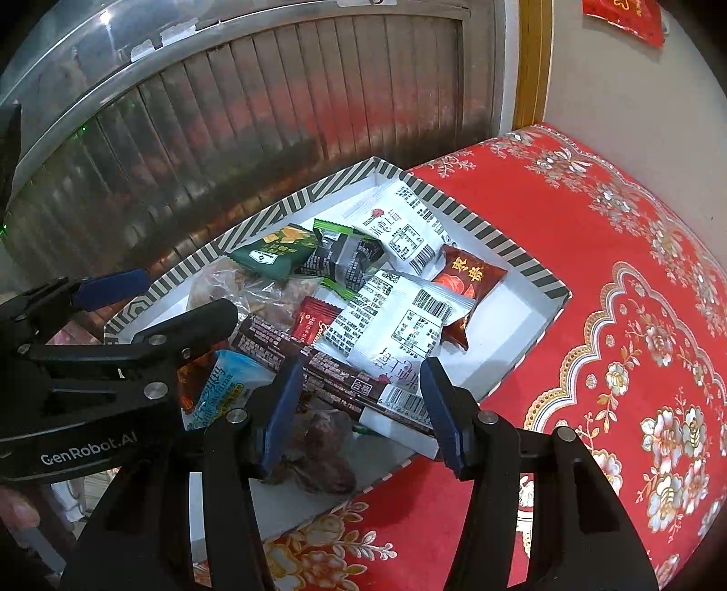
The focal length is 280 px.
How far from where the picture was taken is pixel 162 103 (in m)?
0.15

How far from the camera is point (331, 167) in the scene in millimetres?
311

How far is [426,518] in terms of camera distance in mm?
121

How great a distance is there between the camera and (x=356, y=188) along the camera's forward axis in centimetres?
27.2

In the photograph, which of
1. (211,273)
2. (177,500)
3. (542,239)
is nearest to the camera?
(177,500)

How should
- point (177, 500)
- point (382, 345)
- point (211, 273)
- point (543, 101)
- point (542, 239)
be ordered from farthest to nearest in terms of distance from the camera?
point (543, 101) > point (542, 239) > point (211, 273) > point (382, 345) > point (177, 500)

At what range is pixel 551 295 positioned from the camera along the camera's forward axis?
0.16 m

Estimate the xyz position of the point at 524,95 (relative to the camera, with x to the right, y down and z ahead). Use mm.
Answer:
(296, -368, 342)

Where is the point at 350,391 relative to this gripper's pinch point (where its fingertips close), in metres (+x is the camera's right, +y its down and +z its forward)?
(-0.006, 0.008, 0.001)

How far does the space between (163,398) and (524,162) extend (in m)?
0.44

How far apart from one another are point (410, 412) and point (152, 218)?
0.935 feet

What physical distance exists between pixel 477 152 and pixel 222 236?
0.33 meters

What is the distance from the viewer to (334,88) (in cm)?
23.7

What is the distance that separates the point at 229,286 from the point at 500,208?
0.864 ft

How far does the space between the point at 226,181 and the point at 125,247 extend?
5.16 inches

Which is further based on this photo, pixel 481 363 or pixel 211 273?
pixel 211 273

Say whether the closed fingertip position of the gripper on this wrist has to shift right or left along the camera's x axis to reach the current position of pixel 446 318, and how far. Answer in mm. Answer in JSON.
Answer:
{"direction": "right", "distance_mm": 44}

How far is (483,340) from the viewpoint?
0.18 m

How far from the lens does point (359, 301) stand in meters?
0.15

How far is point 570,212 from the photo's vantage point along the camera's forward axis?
24.3 cm

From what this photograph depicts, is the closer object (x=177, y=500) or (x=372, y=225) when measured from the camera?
(x=177, y=500)

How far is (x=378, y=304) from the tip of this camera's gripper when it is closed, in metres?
0.04

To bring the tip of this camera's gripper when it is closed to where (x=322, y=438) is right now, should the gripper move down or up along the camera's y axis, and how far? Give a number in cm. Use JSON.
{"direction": "down", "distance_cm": 2.7}

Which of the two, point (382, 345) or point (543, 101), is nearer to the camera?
point (382, 345)

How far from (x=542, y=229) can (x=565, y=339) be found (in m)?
0.12

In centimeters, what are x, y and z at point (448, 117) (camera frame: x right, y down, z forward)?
(13.3, -27.5, 34.7)

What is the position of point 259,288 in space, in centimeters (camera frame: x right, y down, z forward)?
(-7.1, -0.7, 18.6)
